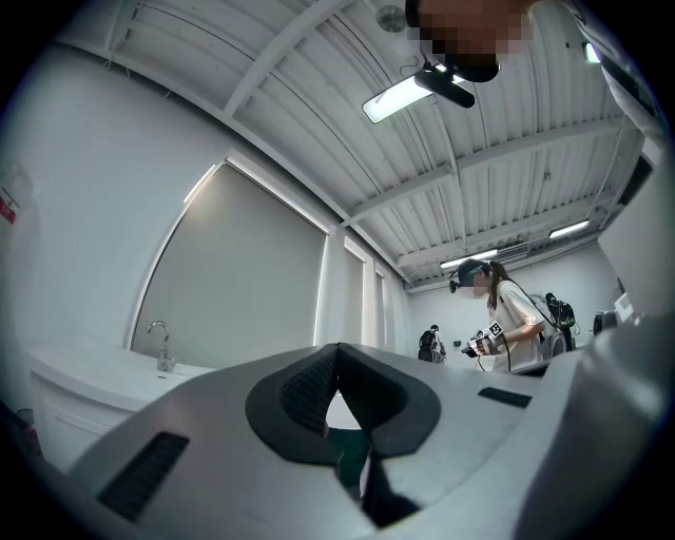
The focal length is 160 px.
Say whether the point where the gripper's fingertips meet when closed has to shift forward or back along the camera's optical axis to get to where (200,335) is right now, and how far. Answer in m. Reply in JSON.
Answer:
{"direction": "forward", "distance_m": 0.722}

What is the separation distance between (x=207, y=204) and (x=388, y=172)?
1914 millimetres

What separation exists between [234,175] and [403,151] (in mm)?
1779

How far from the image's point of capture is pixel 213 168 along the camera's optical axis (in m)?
1.001

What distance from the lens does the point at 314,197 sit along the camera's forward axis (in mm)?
1928

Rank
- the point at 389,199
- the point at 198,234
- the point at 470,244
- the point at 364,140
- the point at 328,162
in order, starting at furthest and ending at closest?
1. the point at 470,244
2. the point at 389,199
3. the point at 328,162
4. the point at 364,140
5. the point at 198,234

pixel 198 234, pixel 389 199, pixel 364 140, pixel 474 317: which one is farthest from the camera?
pixel 474 317

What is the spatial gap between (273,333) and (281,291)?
1.305 ft

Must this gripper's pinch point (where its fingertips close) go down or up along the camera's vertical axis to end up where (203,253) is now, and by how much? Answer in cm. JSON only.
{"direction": "up", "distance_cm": 16.5}

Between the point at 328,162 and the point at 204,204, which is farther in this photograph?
the point at 328,162

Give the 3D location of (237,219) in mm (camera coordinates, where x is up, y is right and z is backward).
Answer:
(437, -904, -1255)

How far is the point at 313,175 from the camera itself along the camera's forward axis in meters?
1.717

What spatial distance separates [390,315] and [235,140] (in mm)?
3611

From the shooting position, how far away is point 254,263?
1.313 metres

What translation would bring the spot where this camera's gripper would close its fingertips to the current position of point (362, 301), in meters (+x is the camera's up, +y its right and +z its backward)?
(-0.498, 0.386, -2.531)

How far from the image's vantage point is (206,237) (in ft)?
3.312

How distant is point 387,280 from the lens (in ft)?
11.085

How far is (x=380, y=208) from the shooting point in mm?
1955

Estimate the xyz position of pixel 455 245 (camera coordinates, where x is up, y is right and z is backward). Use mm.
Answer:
(441, 2184, -2599)

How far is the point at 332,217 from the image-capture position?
7.068 feet

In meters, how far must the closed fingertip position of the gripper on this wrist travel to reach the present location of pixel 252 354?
1.356

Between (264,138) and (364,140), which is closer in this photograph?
(264,138)

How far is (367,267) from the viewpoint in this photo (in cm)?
291.2

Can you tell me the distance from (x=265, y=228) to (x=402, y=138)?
1692 millimetres

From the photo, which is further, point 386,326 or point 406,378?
point 386,326

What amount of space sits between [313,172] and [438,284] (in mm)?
3809

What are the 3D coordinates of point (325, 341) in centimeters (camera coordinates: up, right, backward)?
(-77.1, -14.4, -159.6)
